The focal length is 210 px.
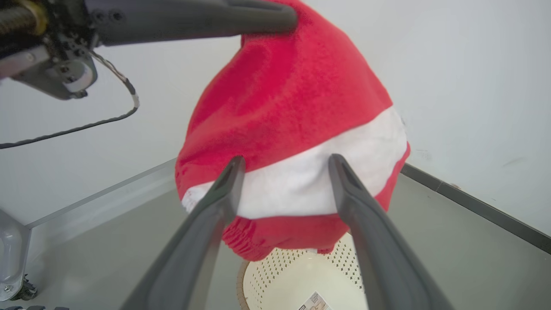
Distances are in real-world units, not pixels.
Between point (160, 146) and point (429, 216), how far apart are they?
2.784 feet

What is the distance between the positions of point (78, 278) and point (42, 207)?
22.0 cm

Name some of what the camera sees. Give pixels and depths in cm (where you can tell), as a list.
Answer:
- basket [267, 280]: 38.8 cm
- white band [301, 184]

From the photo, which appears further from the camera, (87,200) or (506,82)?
(87,200)

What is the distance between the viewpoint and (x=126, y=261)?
500mm

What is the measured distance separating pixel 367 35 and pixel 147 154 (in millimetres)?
733

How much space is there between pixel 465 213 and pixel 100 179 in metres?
1.03

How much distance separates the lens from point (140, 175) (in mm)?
640

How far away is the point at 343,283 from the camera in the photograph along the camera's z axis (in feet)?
1.51

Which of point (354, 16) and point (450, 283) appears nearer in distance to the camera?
point (450, 283)

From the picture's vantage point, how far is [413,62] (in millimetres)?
547

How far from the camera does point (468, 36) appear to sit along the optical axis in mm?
439

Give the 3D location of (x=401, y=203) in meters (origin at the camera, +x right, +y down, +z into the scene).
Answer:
(0.415, 0.166, 0.703)

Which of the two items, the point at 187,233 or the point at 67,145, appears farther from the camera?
the point at 67,145

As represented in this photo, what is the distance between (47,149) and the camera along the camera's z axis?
0.48 metres

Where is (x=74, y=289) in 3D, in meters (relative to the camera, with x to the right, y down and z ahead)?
(-0.437, 0.296, 0.436)

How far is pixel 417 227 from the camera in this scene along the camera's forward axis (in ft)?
2.04

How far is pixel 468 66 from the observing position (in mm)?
460
